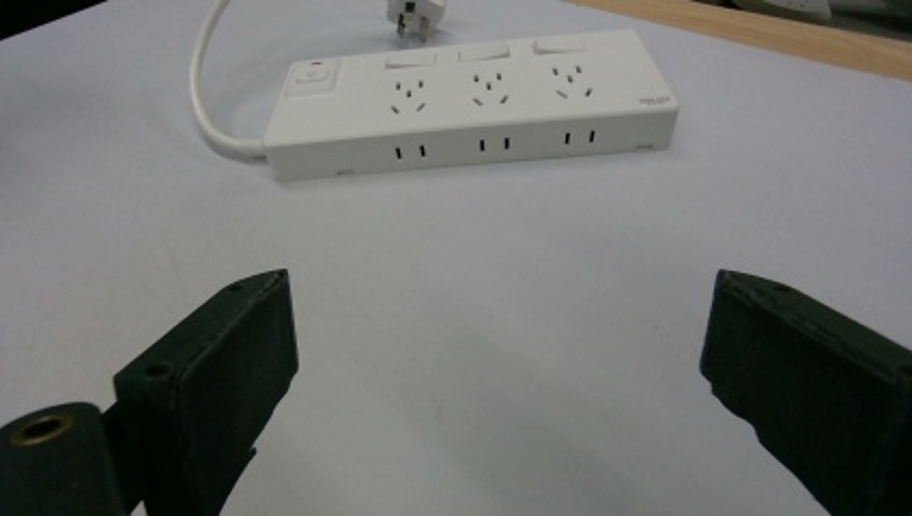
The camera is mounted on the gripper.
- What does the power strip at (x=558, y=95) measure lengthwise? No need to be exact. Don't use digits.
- Two hundred eight millimetres.
